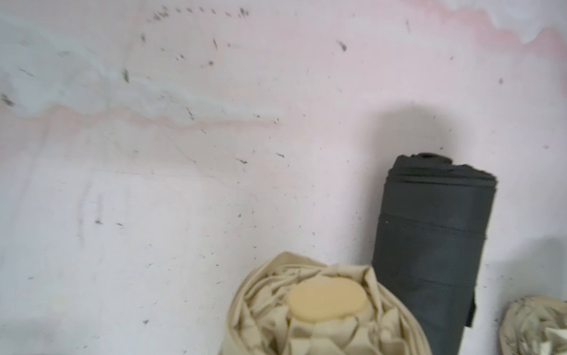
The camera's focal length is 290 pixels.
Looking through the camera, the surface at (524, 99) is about 20.1 cm away.
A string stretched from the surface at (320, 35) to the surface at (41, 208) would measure 17.5 cm.
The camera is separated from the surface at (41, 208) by 16.5 cm.
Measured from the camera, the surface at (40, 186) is 16.5 cm away.
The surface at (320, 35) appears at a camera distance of 18.4 cm.
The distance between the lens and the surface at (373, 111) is 18.7 cm.
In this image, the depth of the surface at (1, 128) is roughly 16.4 cm.
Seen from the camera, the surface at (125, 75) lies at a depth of 17.1 cm.
